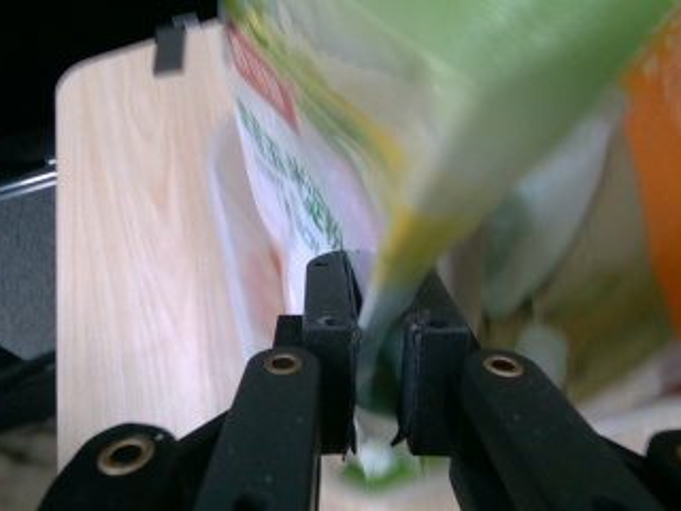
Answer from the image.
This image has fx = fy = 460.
Find the depth of pixel (105,90). Measure in centimeters. A rough figure will do. Return JSON.

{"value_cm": 31}

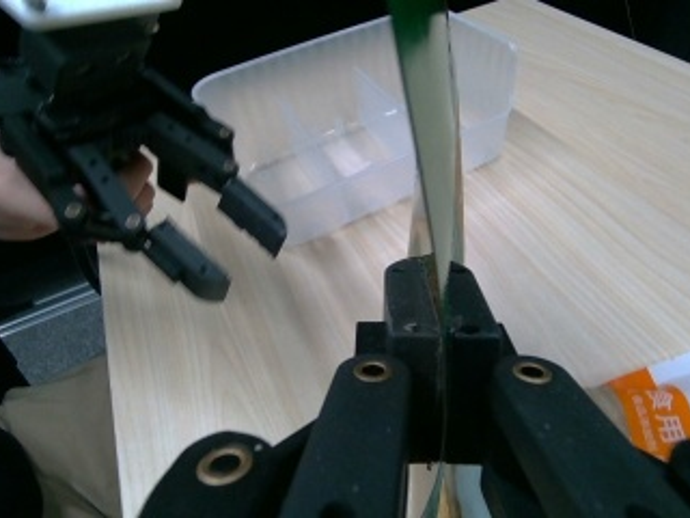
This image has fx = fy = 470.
Find the depth of pixel (492,430). Measure in centimeters. A rough figure will do. Return JSON.

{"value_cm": 7}

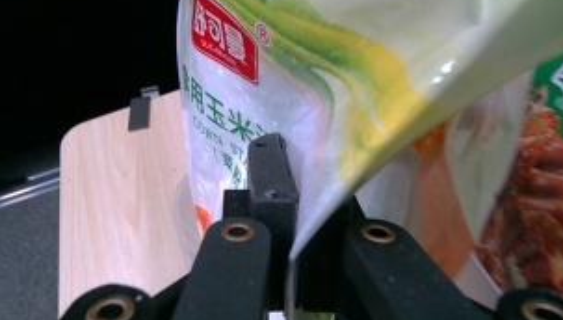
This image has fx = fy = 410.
Find the depth of pixel (52,168). Measure in centimeters. A rough figure will do. Return JSON.

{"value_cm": 121}

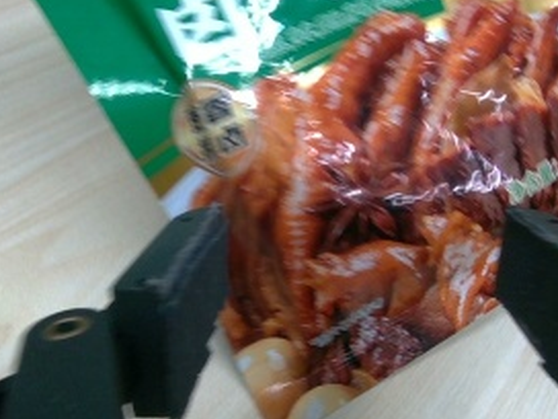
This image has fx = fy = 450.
Find the depth of pixel (187,142). Measure in centimeters. A rough figure will do. Return JSON.

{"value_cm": 13}

